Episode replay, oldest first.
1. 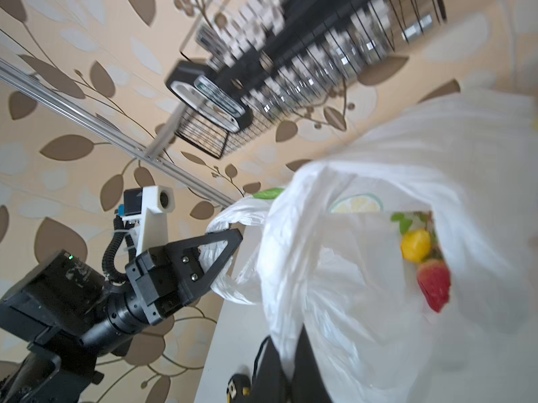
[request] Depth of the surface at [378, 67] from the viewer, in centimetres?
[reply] 37.5
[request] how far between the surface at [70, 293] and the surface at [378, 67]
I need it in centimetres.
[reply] 51.3
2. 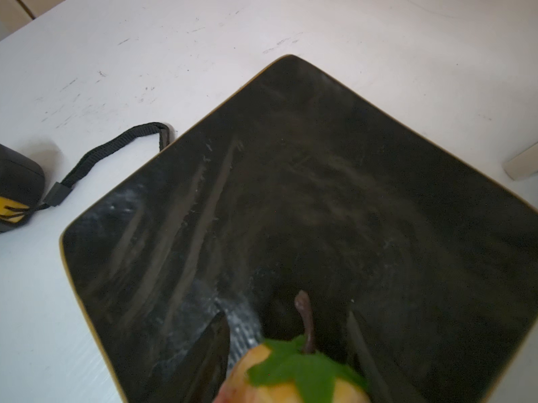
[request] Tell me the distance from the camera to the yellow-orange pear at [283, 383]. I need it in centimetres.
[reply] 7.2
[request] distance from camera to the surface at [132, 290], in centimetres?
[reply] 13.2
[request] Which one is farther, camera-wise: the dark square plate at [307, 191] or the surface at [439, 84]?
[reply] surface at [439, 84]
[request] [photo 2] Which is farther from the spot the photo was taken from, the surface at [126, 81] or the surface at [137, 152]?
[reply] surface at [126, 81]
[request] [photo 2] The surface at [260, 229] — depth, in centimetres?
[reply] 13.4
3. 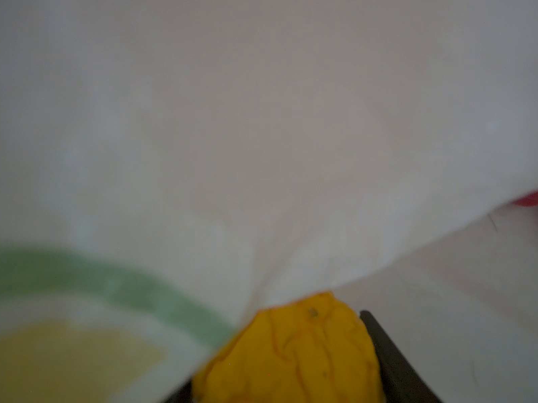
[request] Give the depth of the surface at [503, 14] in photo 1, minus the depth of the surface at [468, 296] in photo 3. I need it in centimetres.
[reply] 15.8
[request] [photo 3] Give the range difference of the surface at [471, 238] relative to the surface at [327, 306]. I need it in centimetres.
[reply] 3.7
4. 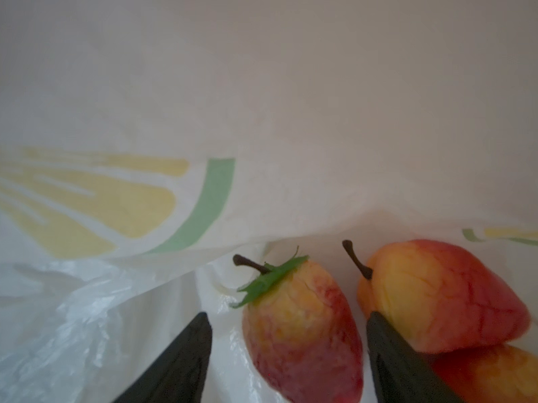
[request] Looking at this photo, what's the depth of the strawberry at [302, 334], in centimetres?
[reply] 9.2
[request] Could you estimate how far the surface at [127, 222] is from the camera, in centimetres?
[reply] 17.9
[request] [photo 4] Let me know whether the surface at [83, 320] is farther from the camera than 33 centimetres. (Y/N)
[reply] N
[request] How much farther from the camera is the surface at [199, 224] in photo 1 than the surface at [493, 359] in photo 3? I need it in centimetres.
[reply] 79.2
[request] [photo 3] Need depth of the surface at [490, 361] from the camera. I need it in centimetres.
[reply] 10.6
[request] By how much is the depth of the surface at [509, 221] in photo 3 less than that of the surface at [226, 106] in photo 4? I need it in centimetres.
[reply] 7.8
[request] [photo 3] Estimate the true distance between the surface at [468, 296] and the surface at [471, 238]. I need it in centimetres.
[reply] 3.0
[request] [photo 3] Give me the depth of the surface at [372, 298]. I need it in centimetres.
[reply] 13.0
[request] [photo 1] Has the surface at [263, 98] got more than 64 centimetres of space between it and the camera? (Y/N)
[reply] N
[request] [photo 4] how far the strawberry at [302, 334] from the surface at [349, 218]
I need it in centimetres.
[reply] 8.1
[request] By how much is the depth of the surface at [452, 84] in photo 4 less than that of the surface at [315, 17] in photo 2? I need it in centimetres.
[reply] 5.6
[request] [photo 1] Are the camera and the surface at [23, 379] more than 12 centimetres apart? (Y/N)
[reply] Y
